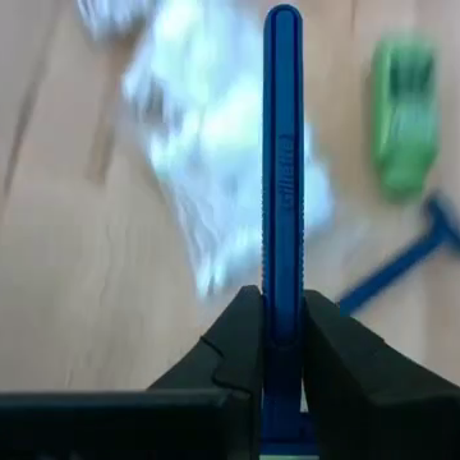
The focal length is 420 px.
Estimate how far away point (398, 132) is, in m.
0.23
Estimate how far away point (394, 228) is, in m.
0.24
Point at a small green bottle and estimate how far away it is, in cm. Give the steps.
Location: (404, 91)
Endpoints: (372, 117), (436, 117)
Apparent span = 436 − 372 = 64 px
Real span ≈ 3.4 cm
Depth = focal length × real span / apparent span = 420 × 3.4 / 64 = 22.3 cm
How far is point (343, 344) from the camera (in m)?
0.07
